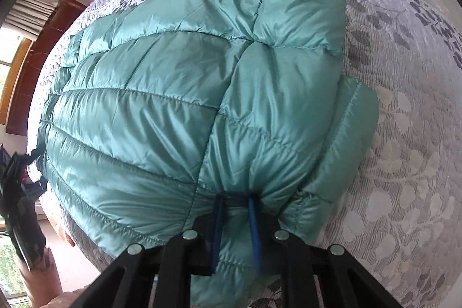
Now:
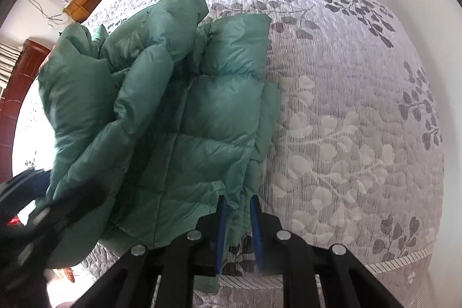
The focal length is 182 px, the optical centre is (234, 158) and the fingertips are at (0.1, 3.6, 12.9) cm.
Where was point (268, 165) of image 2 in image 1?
[347, 199]
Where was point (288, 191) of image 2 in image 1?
[358, 235]
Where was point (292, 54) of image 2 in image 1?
[391, 61]
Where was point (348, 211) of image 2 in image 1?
[401, 262]
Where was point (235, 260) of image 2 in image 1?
[270, 296]
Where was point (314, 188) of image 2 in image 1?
[384, 235]
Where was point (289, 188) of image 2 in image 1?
[360, 231]
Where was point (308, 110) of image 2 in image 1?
[401, 139]
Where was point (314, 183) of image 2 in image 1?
[386, 229]
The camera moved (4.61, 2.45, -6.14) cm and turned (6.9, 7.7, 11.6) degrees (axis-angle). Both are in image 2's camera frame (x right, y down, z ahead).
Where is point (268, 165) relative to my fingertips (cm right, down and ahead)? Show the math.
Same point in image 1: (347, 199)
Lens distortion: too large to triangulate
Depth ≈ 19.6 cm
Right of the camera = (x - centre x) · depth / focal length = (268 - 234) · 19.6 / 182 = 3.7 cm
Down from the camera = (y - centre y) · depth / focal length = (165 - 158) · 19.6 / 182 = 0.8 cm
From the fingertips = (right, down, depth) - fingertips = (3.7, 0.8, 19.6) - (0.1, 3.6, 12.9) = (3.6, -2.8, 6.7) cm
Would closing now pinch that exact spot? no
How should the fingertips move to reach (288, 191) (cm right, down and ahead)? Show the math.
Same point in image 1: (358, 235)
Lens distortion: too large to triangulate
Depth ≈ 18.8 cm
Right of the camera ≈ 5.8 cm
Down from the camera ≈ 3.6 cm
From the fingertips = (right, down, depth) - fingertips = (5.8, 3.6, 18.8) - (0.1, 3.6, 12.9) = (5.7, 0.0, 5.9) cm
Would closing now pinch that exact spot? no
